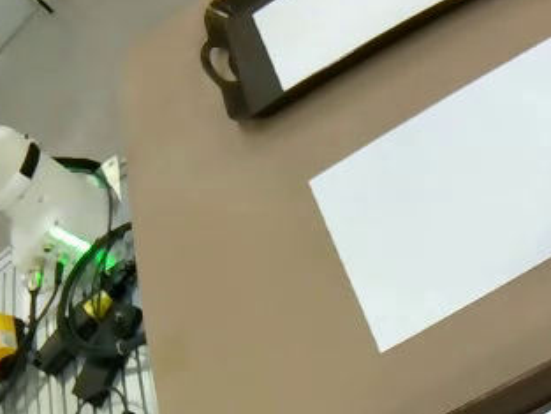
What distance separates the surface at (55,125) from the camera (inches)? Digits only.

123.0

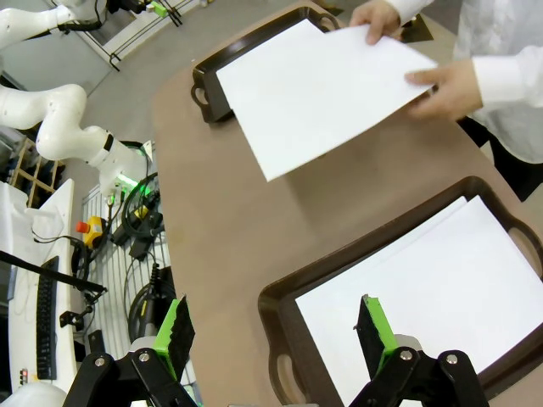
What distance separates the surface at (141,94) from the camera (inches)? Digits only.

115.1

